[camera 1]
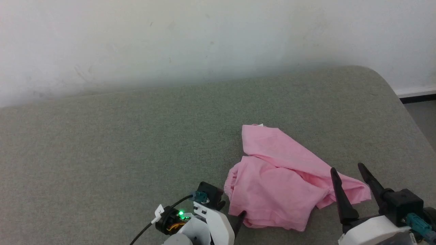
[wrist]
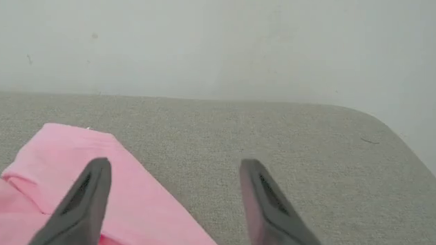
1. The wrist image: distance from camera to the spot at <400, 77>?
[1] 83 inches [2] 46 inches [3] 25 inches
[3] 25 inches
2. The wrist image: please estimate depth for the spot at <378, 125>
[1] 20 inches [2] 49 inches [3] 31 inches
[1] 20 inches
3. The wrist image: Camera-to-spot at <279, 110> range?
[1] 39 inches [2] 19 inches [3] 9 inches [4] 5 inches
[2] 19 inches
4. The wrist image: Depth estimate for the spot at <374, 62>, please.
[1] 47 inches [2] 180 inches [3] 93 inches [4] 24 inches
[4] 24 inches
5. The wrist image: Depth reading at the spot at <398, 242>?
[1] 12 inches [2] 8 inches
[1] 12 inches
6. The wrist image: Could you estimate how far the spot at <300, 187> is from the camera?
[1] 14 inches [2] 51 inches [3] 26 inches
[1] 14 inches
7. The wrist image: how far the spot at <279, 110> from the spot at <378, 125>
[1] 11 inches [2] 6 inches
[2] 6 inches
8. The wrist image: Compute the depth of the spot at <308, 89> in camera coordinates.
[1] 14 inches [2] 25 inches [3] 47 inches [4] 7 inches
[2] 25 inches
